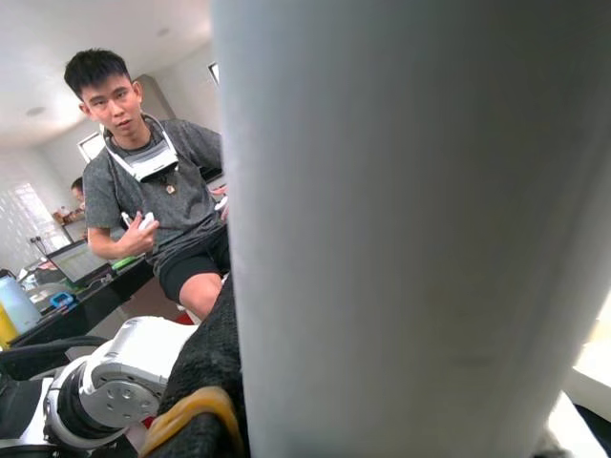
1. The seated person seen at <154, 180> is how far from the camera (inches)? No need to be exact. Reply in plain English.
49 in, roughly.
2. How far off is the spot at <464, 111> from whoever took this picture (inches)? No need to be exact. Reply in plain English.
It's roughly 2 in from the lens.
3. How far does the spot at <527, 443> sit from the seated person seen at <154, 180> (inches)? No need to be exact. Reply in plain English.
That's roughly 51 in.
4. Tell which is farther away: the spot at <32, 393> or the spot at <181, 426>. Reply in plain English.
The spot at <32, 393> is the farther one.
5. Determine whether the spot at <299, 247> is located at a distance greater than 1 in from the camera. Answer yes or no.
Yes
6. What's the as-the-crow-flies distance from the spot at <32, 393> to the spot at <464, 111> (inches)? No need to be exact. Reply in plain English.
Just about 14 in.
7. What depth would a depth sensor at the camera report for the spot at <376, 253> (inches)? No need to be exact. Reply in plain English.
Approximately 2 in.
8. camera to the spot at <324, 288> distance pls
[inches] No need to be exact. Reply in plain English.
Around 2 in.
